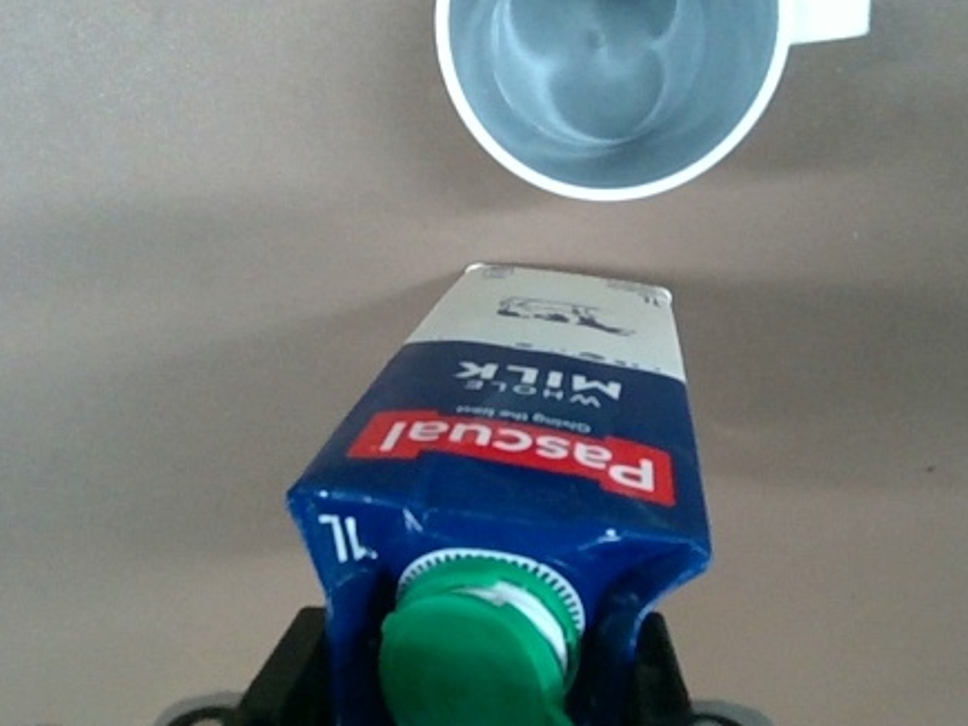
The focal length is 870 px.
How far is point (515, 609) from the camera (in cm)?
12.8
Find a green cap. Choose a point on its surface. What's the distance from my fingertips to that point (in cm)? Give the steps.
Where the fingertips would meet: at (480, 685), depth ≈ 16.4 cm
Green cap: at (479, 633), depth ≈ 12.7 cm
Forward = object depth − fingertip depth = 12.7 − 16.4 = -3.7 cm
Right of the fingertips ≈ 0.2 cm
Down from the fingertips ≈ -2.2 cm
Total distance = √(forward² + right² + down²) = √((-3.7)² + 0.2² + (-2.2)²) = 4.3 cm
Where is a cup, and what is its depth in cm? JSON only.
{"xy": [624, 5], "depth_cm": 28.5}
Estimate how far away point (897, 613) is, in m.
0.36
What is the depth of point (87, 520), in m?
0.36
